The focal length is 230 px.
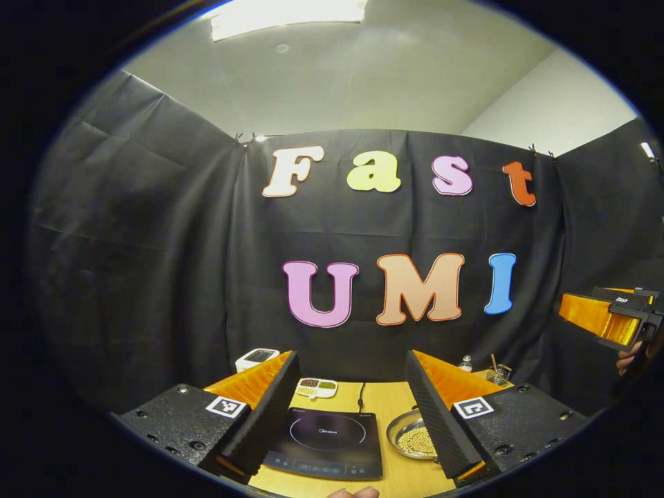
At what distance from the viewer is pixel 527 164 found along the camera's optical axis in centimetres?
67.9

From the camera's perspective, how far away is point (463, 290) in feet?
2.376

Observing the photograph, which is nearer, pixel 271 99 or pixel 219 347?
pixel 219 347

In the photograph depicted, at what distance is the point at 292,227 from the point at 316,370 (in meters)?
0.671

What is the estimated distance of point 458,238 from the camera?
744 mm

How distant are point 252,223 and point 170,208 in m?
0.375

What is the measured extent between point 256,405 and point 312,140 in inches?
42.60

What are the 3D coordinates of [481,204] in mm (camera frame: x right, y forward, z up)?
(600, 735, 213)

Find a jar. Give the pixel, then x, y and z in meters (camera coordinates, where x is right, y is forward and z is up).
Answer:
[498, 375], at (0.619, 0.527, -0.551)

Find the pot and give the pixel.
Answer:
[415, 439]

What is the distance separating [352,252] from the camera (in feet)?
2.668

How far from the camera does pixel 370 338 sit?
76.9 centimetres

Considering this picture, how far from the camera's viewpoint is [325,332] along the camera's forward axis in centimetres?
79.5

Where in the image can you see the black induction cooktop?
[326,443]

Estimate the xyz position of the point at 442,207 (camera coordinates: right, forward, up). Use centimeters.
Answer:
(42.6, 77.1, 18.6)

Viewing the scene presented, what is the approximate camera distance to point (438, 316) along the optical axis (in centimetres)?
73.4

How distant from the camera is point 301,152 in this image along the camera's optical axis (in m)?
0.917

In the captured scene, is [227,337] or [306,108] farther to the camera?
[306,108]

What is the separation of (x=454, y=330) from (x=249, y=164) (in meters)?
1.249
